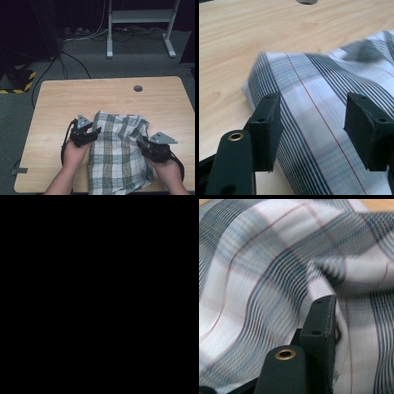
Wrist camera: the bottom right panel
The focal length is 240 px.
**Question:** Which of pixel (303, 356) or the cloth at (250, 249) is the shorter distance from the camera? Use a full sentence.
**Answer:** Of pixel (303, 356) and the cloth at (250, 249), the lower depth value goes to pixel (303, 356).

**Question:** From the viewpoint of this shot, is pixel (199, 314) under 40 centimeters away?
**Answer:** yes

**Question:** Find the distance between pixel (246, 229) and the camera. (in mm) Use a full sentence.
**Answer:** Pixel (246, 229) lies at roughly 176 millimeters from the camera.

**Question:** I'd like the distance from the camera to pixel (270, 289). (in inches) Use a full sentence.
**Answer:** The range from the camera to pixel (270, 289) is 7 inches.

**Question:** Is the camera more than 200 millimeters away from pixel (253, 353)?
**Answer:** no

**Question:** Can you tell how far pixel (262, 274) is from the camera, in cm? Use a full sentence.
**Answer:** The z-distance from the camera to pixel (262, 274) is 18 centimeters.

